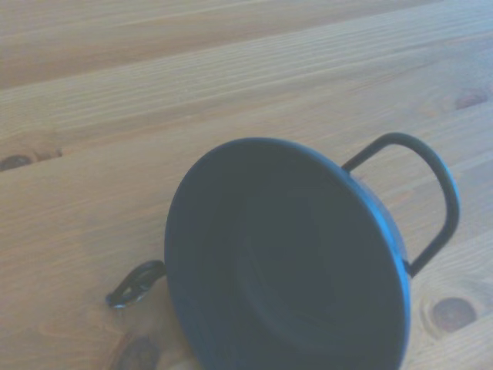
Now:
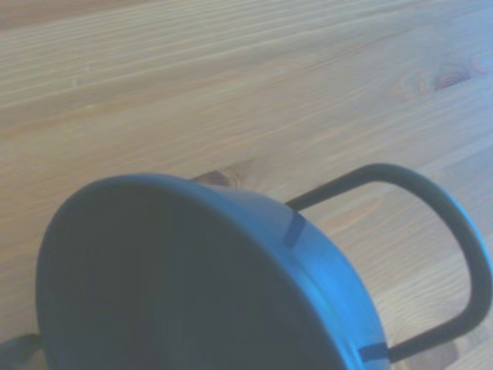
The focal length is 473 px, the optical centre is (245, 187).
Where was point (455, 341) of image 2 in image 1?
[473, 305]
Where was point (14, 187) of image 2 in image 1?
[137, 172]
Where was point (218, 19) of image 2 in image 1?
[281, 55]
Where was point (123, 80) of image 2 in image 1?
[211, 99]
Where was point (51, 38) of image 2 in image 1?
[161, 69]
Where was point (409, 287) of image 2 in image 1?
[434, 260]
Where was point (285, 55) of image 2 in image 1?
[333, 82]
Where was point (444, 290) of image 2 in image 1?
[463, 264]
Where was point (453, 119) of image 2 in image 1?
[472, 133]
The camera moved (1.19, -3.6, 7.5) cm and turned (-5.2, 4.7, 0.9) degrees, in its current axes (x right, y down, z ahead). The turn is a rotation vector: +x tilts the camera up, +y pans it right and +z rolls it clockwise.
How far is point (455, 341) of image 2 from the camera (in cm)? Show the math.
Same point in image 1: (473, 305)
Lens distortion: small
With the camera's turn undone = (473, 305) rotated by (5.2, -4.7, -0.9) degrees = (425, 254)
Shift in y = 254 - 341 = -87 px
Pixels from centre = 254 - 187 = 67 px
Depth = (focal length * move down - pixels from centre * move ahead) / shift = (473 * (-3.6) - 67 * 7.5) / (-87) = (-1702.8 - 502.5) / (-87) = -2205.3 / (-87) = 25.3 cm
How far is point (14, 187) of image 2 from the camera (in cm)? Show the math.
Same point in image 1: (137, 172)
Lens distortion: small
With the camera's turn undone = (137, 172) rotated by (5.2, -4.7, -0.9) degrees = (94, 130)
Shift in x = 94 - 14 = 80 px
Pixels from centre = 94 - 245 = -151 px
Depth = (focal length * move right - pixels from centre * move ahead) / shift = (473 * 1.19 - (-151) * 7.5) / 80 = (562.87 - (-1132.5)) / 80 = 1695.37 / 80 = 21.2 cm
